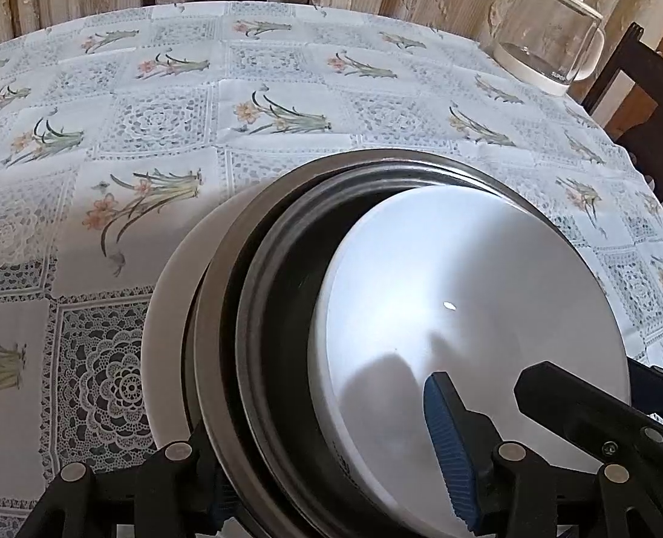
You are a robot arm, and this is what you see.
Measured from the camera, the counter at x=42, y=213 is 18.8 centimetres away.
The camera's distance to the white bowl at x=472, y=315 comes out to 14.6 centimetres.
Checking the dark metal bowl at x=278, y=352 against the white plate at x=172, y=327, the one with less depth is the dark metal bowl.
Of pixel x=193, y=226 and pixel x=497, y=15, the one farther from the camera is pixel x=497, y=15.
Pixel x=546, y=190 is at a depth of 31.1 centimetres.
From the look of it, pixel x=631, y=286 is 26.6 centimetres from the camera.
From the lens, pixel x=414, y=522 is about 6.7 centimetres away.
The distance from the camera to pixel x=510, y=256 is 13.5 centimetres.
